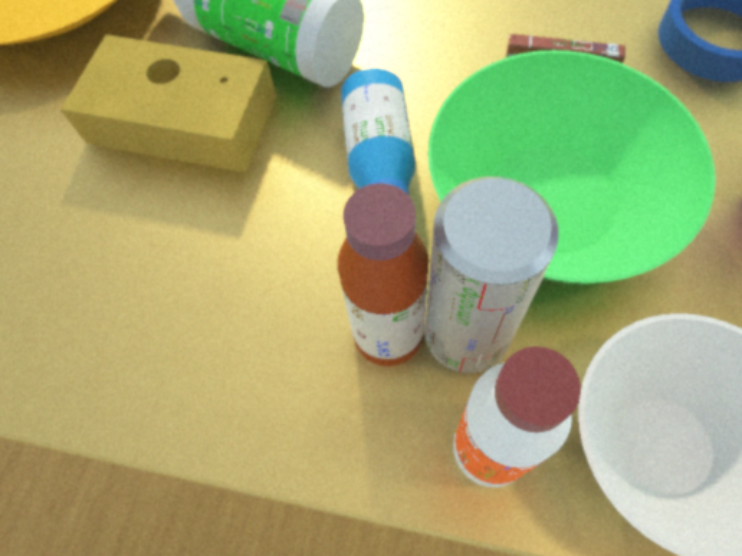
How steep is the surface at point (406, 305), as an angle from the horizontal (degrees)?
89

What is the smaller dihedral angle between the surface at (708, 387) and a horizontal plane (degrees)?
55

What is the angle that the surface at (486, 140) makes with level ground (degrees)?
42

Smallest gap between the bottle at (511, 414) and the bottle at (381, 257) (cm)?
4.8

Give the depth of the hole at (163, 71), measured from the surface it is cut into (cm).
1.4

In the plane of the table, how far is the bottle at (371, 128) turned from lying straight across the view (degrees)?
84

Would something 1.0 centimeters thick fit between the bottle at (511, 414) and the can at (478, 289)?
Yes.

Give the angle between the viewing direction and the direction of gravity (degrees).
26

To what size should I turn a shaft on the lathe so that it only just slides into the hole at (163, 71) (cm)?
2.4

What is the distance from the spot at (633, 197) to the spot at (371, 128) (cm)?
18.2

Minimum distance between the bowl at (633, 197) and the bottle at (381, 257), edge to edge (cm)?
3.9

